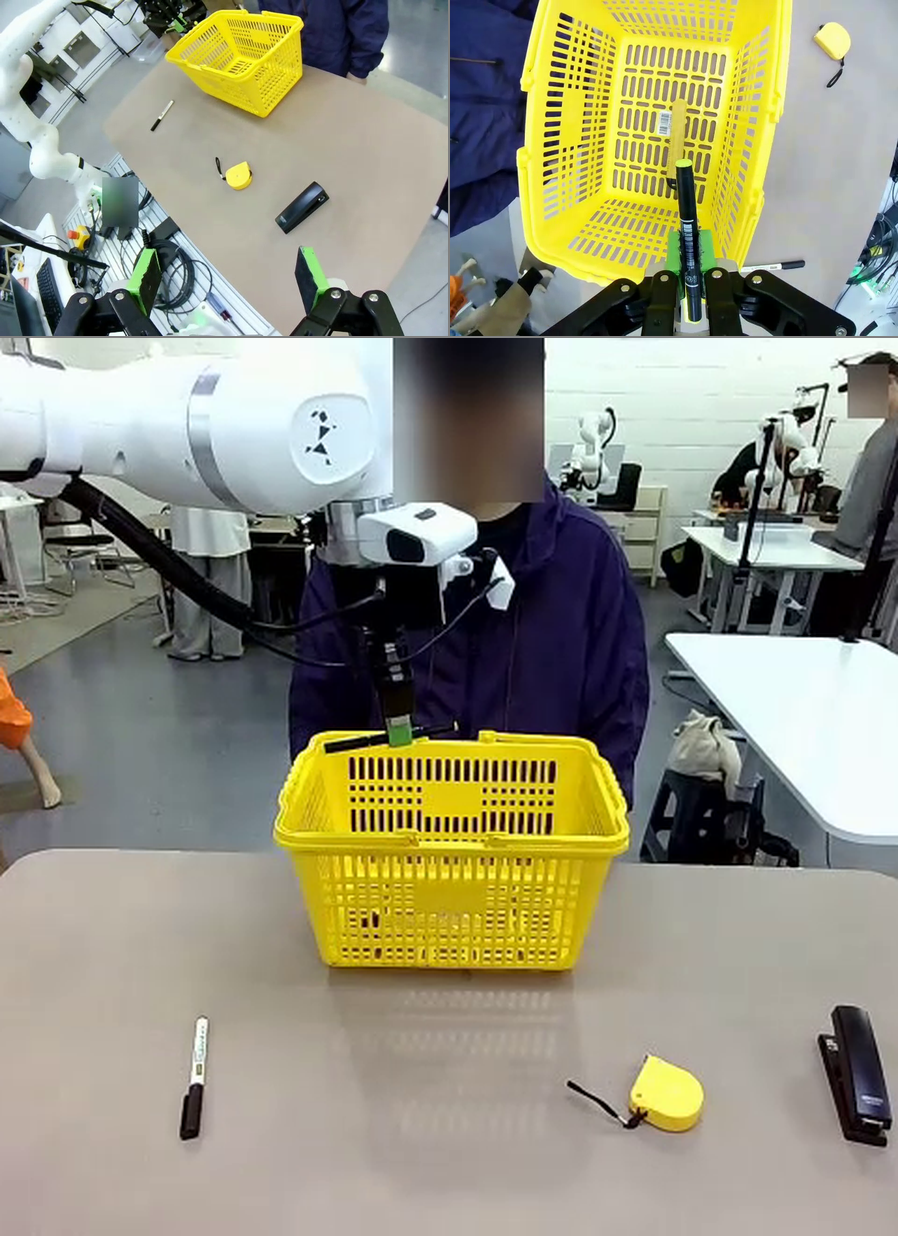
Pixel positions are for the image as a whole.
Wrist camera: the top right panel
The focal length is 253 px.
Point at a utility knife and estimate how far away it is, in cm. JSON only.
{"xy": [676, 136], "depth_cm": 39.0}
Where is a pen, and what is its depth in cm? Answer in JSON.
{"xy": [686, 217], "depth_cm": 13.0}
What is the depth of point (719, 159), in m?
0.40
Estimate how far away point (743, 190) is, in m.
0.25
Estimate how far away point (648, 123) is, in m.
0.41
